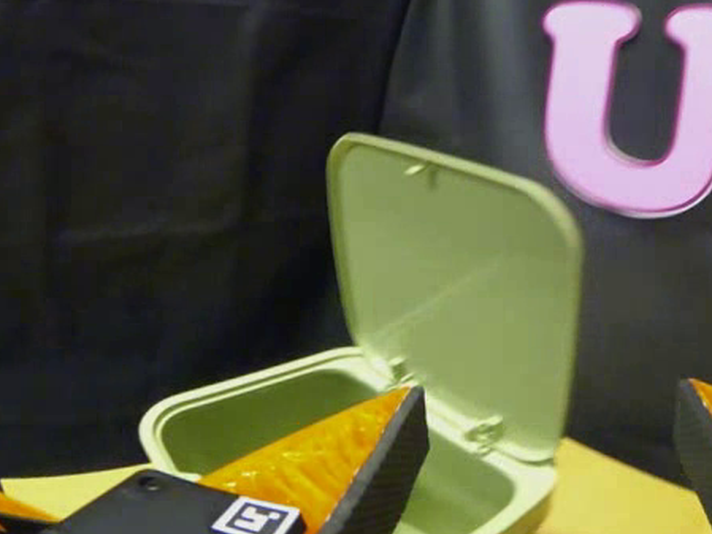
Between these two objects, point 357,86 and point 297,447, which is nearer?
point 297,447

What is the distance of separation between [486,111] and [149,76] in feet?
1.841

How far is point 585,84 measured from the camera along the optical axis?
0.611m

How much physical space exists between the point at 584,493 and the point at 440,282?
0.515 meters

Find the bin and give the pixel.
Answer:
[474, 523]

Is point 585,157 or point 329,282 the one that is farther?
point 329,282

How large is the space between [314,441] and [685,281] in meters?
0.604

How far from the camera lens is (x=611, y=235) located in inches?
24.93

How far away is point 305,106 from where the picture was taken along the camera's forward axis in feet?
2.935

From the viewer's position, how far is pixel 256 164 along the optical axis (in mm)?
904

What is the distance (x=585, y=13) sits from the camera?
580mm

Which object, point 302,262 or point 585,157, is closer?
point 585,157

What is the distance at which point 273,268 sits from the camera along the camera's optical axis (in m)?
1.003

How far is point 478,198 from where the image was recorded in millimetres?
245

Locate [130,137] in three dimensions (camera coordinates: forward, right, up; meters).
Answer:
(0.786, -0.390, 0.218)

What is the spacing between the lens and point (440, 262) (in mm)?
291

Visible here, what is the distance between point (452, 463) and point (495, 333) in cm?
12.7

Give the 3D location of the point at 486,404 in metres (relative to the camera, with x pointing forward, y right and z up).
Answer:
(0.310, 0.075, -0.098)
